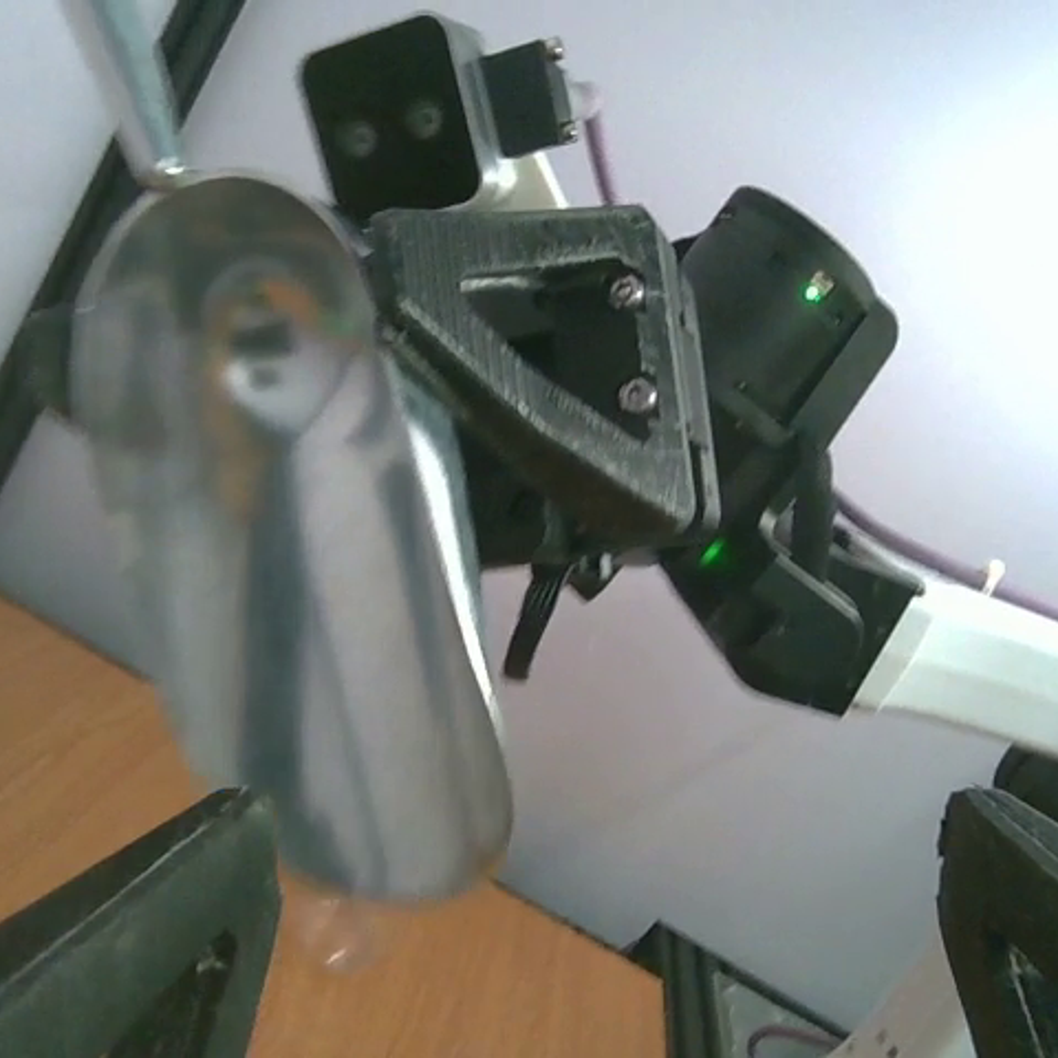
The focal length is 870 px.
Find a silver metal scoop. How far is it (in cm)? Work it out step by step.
Position in the image: (283, 486)
Edge pixels: (195, 174), (395, 897)
Apparent size = √((395 − 195)² + (897 − 174)²) = 750 px
Real size ≈ 11.1 cm
Depth = focal length × real size / apparent size = 870 × 11.1 / 750 = 12.9 cm
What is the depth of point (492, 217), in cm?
13.3
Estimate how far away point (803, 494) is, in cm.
27.8
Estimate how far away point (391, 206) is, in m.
0.21
